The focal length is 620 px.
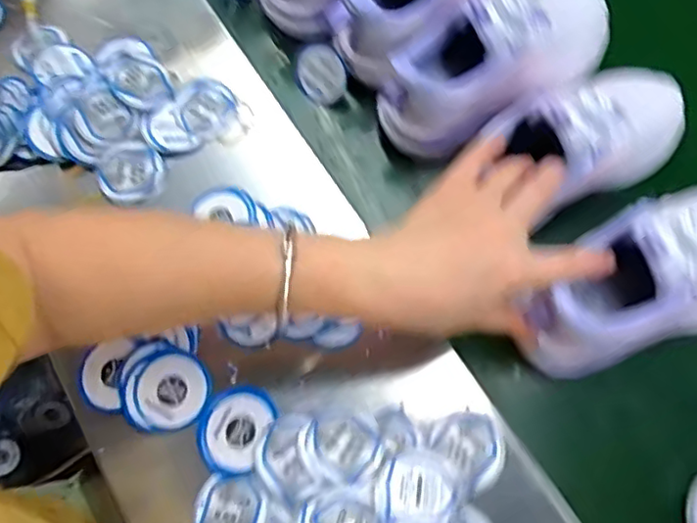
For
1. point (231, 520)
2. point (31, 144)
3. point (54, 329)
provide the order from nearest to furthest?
point (54, 329), point (231, 520), point (31, 144)

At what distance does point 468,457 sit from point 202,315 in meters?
0.193

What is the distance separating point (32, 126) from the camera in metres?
0.465

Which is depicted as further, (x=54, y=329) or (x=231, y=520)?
(x=231, y=520)

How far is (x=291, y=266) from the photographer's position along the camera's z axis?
34.8 centimetres

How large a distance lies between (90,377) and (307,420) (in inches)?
5.85

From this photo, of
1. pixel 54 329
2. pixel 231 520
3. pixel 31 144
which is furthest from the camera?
pixel 31 144

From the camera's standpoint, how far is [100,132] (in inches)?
18.43

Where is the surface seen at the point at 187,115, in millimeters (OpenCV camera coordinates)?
(-130, -119, 489)

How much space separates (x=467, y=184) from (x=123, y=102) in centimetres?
27.2

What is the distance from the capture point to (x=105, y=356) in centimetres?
42.9

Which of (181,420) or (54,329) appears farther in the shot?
(181,420)

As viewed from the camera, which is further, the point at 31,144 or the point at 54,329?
the point at 31,144

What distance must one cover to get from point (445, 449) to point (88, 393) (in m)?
0.238

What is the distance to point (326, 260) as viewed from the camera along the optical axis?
1.157ft

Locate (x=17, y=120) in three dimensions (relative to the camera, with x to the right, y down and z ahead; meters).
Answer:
(-0.263, -0.113, 0.481)

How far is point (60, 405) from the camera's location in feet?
2.669

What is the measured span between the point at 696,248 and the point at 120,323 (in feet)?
1.110

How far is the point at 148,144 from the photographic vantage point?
0.477 metres

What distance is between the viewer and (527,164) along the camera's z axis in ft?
1.295

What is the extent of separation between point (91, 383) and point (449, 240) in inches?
10.12

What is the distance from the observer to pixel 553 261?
0.372 metres

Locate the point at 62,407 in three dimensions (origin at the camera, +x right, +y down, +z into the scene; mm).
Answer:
(-364, 180, 810)
